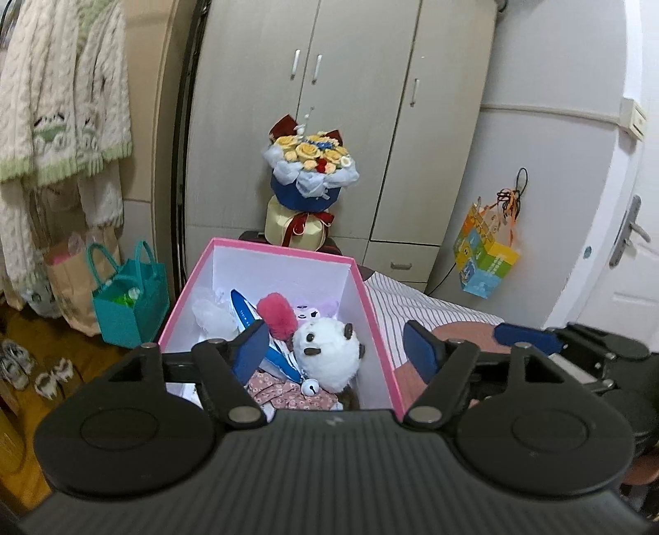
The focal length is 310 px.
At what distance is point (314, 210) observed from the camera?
2.848 ft

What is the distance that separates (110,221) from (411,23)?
1.358 metres

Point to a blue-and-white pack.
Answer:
(247, 317)

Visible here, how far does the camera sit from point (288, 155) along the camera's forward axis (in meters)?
0.764

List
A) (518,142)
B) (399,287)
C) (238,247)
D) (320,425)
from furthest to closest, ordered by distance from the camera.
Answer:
(518,142), (399,287), (238,247), (320,425)

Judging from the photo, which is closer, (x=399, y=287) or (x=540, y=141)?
(x=399, y=287)

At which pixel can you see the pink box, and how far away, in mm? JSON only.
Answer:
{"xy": [365, 336], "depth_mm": 344}

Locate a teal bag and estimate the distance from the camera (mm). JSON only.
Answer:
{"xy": [128, 296], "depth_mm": 892}

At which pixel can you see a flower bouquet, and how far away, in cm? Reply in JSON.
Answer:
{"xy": [311, 194], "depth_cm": 78.6}

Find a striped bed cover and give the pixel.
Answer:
(416, 303)

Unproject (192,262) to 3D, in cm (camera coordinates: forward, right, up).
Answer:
(111.5, -54.5, -3.4)

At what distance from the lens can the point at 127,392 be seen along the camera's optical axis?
0.058 meters

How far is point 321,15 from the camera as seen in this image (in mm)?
787

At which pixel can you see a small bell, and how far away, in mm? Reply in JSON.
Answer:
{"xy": [311, 387], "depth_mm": 308}

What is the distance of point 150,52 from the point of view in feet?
2.589

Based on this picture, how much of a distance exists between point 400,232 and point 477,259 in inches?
16.29

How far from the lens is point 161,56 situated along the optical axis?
2.663 ft

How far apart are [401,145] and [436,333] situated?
786 millimetres

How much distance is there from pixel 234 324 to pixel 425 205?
3.384ft

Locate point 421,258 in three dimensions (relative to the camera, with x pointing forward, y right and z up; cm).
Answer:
(133.1, 39.8, -1.9)

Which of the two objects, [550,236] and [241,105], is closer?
[550,236]

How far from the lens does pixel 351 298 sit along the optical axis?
41.8 centimetres

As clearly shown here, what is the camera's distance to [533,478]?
35 millimetres
